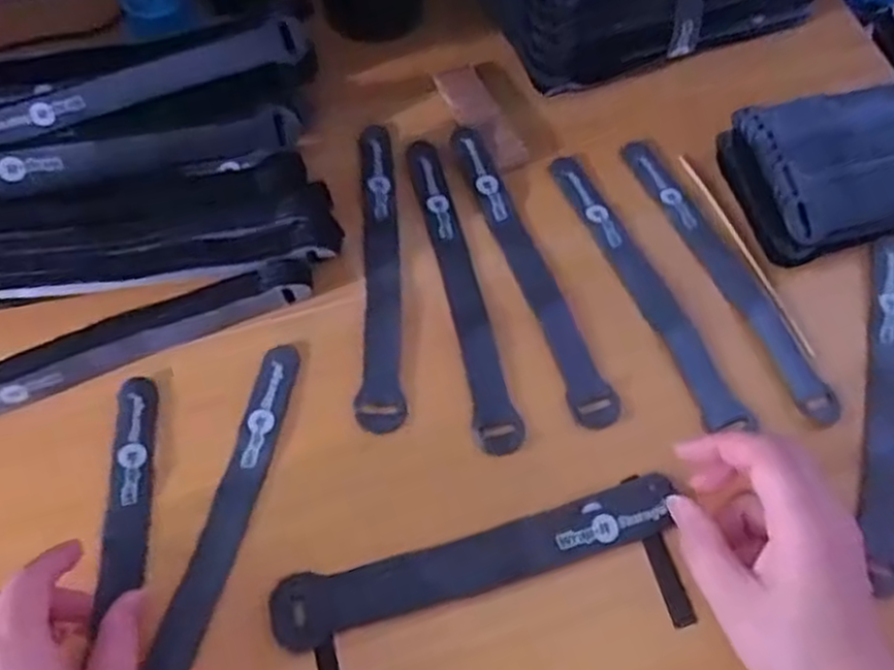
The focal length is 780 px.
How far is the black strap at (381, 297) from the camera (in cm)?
44.4
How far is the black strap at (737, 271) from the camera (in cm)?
45.3
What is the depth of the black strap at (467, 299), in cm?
45.1
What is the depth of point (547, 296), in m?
0.455
